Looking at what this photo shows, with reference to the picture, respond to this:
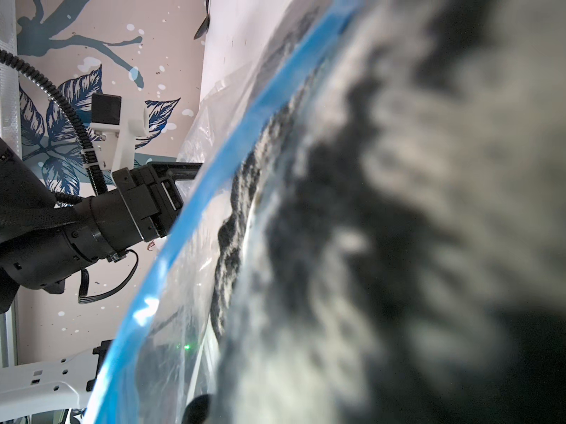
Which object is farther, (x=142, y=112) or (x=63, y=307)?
(x=63, y=307)

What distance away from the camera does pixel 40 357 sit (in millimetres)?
603

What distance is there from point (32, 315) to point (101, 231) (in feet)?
2.09

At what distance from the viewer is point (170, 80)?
0.57 meters

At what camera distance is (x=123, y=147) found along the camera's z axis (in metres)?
0.22

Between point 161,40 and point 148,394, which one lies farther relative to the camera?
point 161,40

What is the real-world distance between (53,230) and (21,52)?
1.671ft

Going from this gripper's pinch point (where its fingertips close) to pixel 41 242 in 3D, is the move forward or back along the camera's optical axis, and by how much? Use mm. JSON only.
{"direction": "forward", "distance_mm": 85}

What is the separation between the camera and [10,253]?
0.571 ft

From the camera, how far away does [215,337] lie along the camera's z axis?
116 millimetres

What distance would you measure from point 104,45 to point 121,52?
30 mm

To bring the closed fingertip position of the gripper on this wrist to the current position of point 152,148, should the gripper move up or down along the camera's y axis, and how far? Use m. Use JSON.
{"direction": "up", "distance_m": 0.197}

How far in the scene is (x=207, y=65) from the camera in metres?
0.47

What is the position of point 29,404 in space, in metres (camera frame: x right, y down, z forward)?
(-0.310, 0.219, 0.287)

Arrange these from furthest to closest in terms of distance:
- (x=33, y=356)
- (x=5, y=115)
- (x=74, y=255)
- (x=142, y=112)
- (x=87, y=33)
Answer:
(x=33, y=356) > (x=87, y=33) > (x=5, y=115) > (x=142, y=112) > (x=74, y=255)

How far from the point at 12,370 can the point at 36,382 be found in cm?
4.1

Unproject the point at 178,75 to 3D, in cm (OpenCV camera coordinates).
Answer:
(-25.5, -30.9, 57.1)

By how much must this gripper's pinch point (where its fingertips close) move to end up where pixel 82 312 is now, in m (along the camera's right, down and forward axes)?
(-0.529, 0.197, 0.525)

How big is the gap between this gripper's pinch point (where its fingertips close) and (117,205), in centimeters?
17.8

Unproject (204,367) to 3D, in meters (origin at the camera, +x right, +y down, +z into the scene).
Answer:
(-0.029, 0.053, 0.087)

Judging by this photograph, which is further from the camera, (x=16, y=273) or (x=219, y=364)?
(x=16, y=273)

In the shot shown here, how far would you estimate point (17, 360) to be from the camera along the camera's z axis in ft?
1.89

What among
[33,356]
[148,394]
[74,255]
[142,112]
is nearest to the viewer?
[148,394]

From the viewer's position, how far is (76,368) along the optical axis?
1.089 ft

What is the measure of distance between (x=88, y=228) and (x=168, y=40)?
533 mm

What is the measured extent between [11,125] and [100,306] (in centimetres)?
44.1

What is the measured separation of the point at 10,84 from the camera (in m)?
0.40
